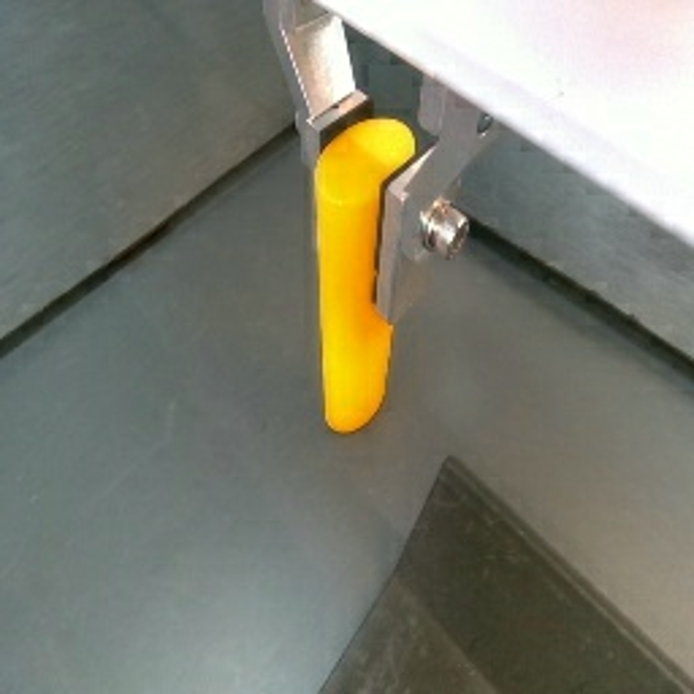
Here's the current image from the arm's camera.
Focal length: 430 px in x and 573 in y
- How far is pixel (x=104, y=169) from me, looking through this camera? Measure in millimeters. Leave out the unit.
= 247
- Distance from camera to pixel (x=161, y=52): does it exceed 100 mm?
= Yes
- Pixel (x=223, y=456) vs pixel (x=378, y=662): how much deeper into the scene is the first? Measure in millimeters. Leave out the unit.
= 48
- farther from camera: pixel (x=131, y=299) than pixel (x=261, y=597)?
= Yes
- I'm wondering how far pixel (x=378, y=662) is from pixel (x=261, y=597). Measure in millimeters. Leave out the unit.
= 48
